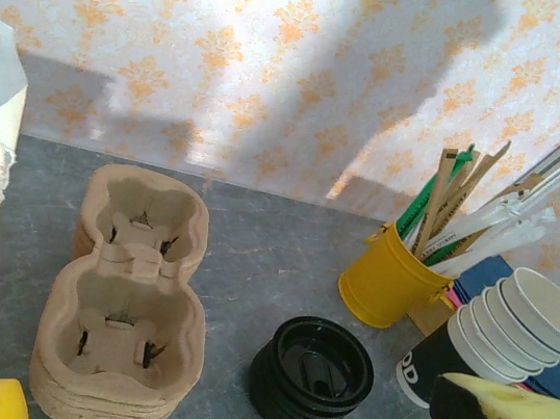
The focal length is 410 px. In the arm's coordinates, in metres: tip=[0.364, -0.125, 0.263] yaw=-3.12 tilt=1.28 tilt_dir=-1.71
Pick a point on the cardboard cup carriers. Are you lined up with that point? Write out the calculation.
Cardboard cup carriers: pixel (130, 307)
Going straight down, the gripper lands: below the picture
Gap right in the picture ≈ 0.005 m
Gap up in the picture ≈ 0.146 m
Picture right, in the arm's axes = (cos(yaw), sin(yaw)) = (cos(-3.12), sin(-3.12)) = (-1.000, -0.022)
Picture up, in the arm's axes = (-sin(yaw), cos(yaw)) = (0.022, -1.000)
Move = gap right × picture right + gap up × picture up = 0.005 × (-1.000, -0.022) + 0.146 × (0.022, -1.000) = (-0.002, -0.146) m
Target = tip + move = (0.364, -0.125) + (-0.002, -0.146) = (0.362, -0.271) m
Length of the move = √((-0.002)² + (-0.146)²) = 0.146 m
Lined up (within 0.02 m)? 0.146 ≥ 0.02, so no
